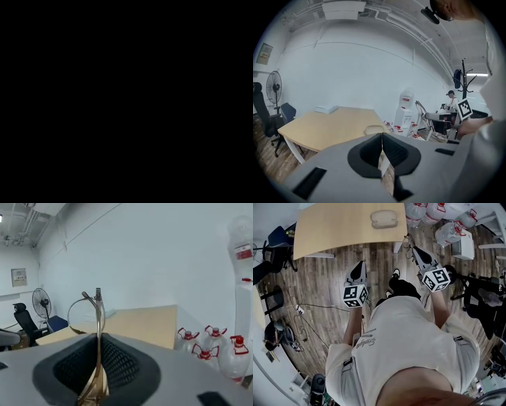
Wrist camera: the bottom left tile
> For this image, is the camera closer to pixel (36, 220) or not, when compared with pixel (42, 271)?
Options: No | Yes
Yes
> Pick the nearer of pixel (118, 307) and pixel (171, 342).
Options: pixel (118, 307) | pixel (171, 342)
pixel (171, 342)
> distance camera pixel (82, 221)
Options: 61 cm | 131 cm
131 cm
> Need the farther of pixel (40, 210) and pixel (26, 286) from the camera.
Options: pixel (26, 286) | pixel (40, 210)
pixel (26, 286)
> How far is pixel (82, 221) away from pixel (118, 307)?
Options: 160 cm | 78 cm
160 cm
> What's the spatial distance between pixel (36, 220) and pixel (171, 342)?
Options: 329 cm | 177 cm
329 cm
